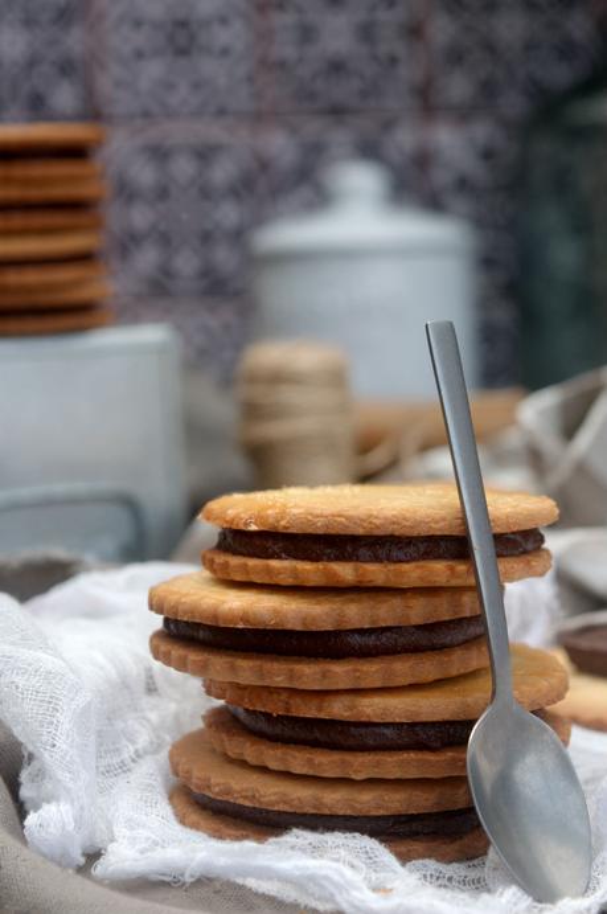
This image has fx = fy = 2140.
Between the golden baked cookie at <341, 757> and the white ceramic jar, the lens is nearest to the golden baked cookie.
Between pixel <585, 729> and the metal spoon, the lens is nearest to the metal spoon.
Between the jar lid and the sandwich cookie at <409, 700>, the lens is nearest to the sandwich cookie.
Between pixel <323, 730> and pixel <534, 132>, the lens is nearest to pixel <323, 730>.
The camera sees pixel <288, 610> at a depth of forty-five centimetres.
A string stretched from the jar lid at <361, 218> to the metal spoon at <505, 730> would measure seventy-six centimetres.
Straight-line distance, the golden baked cookie at <341, 757> to pixel <288, 610>: three centimetres.
